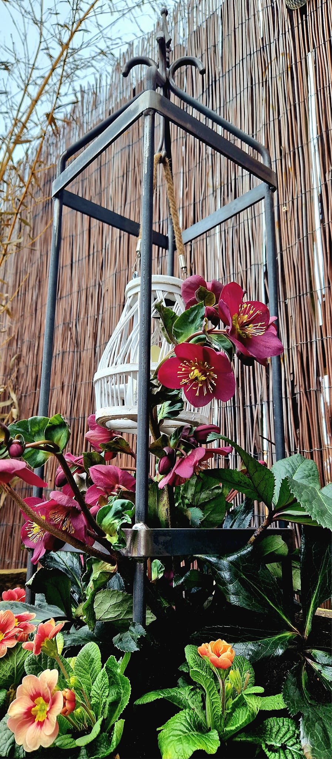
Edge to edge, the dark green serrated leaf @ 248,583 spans 1.7 inches.
